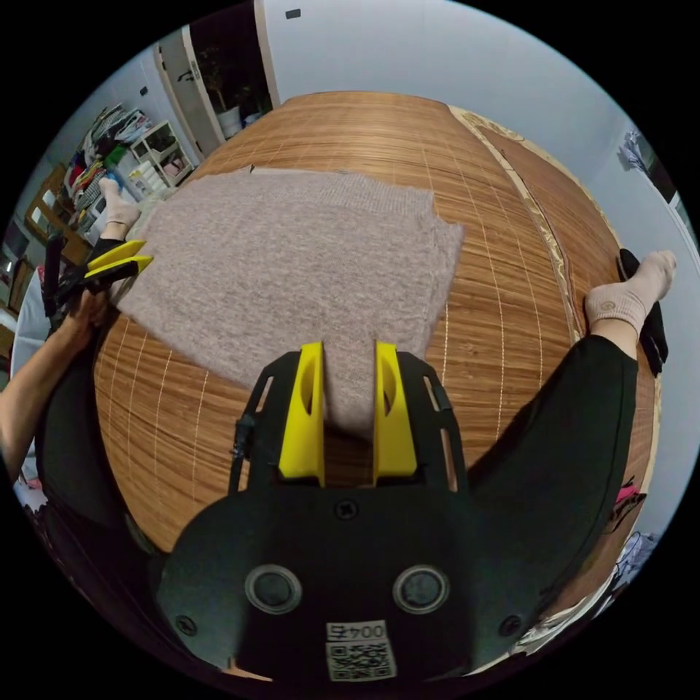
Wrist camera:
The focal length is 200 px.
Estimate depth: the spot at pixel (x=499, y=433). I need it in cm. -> about 19.2 centimetres
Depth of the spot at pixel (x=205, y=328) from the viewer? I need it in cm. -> about 20.6 centimetres
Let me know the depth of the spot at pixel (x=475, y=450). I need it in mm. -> about 190 millimetres
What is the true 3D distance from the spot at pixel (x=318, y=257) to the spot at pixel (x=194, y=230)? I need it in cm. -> about 25.2 centimetres
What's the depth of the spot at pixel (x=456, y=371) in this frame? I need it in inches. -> about 8.2 inches
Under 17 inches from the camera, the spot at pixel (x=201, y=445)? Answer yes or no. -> yes
